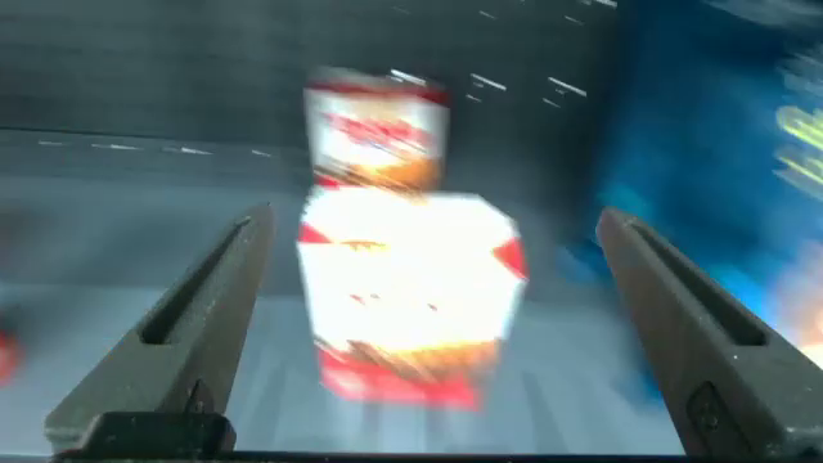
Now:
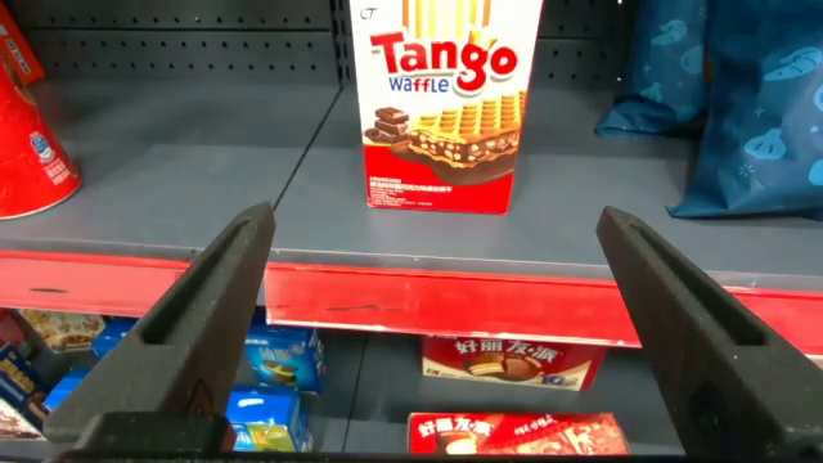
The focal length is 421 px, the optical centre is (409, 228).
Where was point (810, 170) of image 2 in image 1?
hidden
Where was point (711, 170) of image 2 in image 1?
hidden
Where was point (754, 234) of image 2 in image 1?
hidden
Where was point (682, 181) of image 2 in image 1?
[631, 347]
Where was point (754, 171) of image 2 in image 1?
hidden
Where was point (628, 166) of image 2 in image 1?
[582, 325]
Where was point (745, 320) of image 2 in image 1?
on the gripper
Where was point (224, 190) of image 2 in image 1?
hidden
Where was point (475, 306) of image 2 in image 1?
out of view
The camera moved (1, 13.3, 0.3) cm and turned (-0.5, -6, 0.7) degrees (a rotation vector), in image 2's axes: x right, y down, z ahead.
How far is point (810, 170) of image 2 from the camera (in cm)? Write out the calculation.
Match in image 1: hidden, so can't triangulate
Depth by eye ≈ 25.1 cm
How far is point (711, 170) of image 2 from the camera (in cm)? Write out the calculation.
Match in image 1: hidden, so can't triangulate
Depth by eye ≈ 28.6 cm
